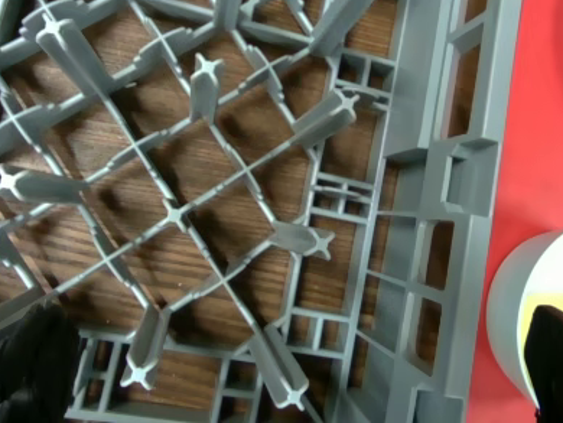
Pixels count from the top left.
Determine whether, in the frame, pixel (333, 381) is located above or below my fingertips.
Pixel (333, 381) appears below the fingertips in the frame.
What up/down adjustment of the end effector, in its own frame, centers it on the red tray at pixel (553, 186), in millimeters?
It's 70 millimeters down in the gripper's frame.
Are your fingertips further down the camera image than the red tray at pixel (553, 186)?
Yes.
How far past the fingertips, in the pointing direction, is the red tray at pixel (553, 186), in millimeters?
Around 189 millimeters to go.
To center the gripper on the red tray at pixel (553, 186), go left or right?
From what I can see, right.
